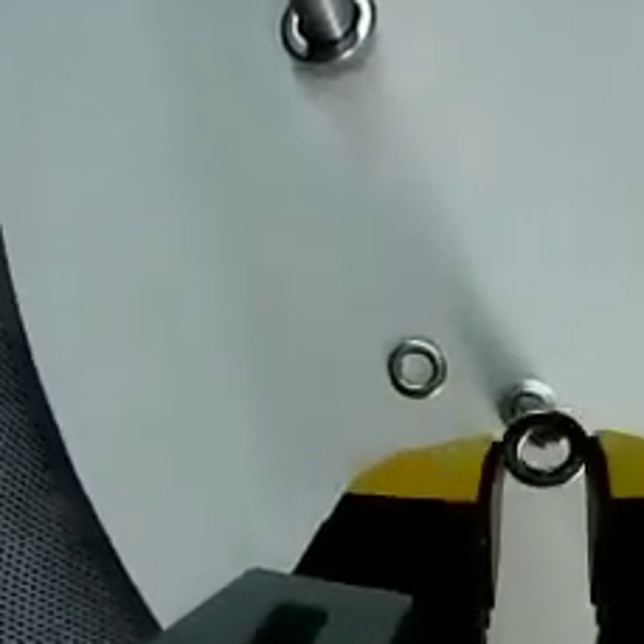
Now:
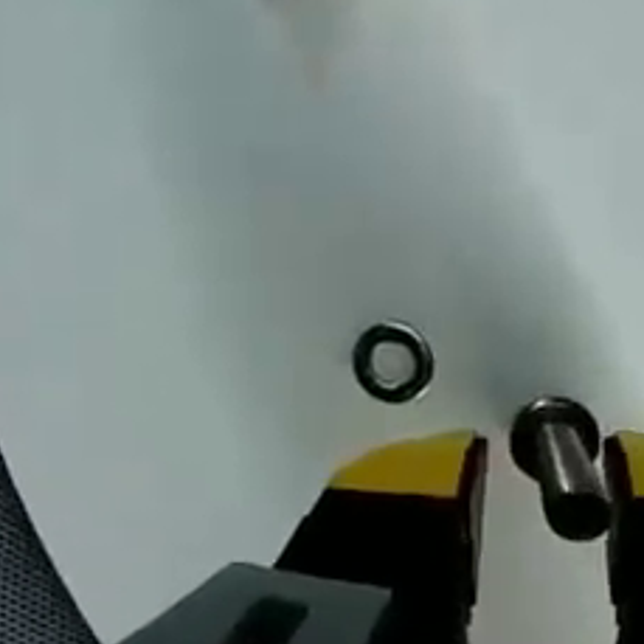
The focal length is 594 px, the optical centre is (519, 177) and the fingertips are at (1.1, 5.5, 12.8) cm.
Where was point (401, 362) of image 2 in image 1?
[422, 368]
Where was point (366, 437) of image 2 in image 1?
[389, 438]
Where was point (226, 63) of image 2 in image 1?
[277, 142]
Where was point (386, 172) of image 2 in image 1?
[409, 229]
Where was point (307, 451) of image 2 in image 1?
[339, 443]
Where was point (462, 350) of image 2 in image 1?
[469, 359]
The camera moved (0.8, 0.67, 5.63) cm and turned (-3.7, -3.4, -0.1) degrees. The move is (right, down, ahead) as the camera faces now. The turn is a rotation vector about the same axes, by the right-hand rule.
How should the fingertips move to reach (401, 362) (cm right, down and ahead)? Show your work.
Match in image 1: (422, 368)
Lens distortion: small
With the camera's turn undone = (422, 368) rotated by (3.7, 3.4, 0.1) degrees = (459, 325)
Disparity in x = 459 - 401 = 58 px
Pixels from centre = 459 - 519 = -60 px
Depth = (focal length · move right - pixels from centre · move ahead) / disparity = (594 · 0.8 - (-60) · 5.63) / 58 = (475.2 - (-337.8)) / 58 = 813 / 58 = 14.0 cm
Right of the camera ≈ -2.9 cm
Down from the camera ≈ 4.6 cm
From the fingertips = (right, down, depth) - fingertips = (-2.9, 4.6, 14.0) - (1.1, 5.5, 12.8) = (-4.0, -0.9, 1.2) cm
If I closed now, would that point be between the fingertips? maybe
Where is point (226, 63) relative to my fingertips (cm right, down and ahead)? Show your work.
Match in image 1: (277, 142)
Lens distortion: too large to triangulate
Estimated depth ≈ 15.5 cm
Right of the camera ≈ -8.5 cm
Down from the camera ≈ -3.3 cm
From the fingertips = (right, down, depth) - fingertips = (-8.5, -3.3, 15.5) - (1.1, 5.5, 12.8) = (-9.6, -8.8, 2.7) cm
If I closed now, would that point be between the fingertips? no
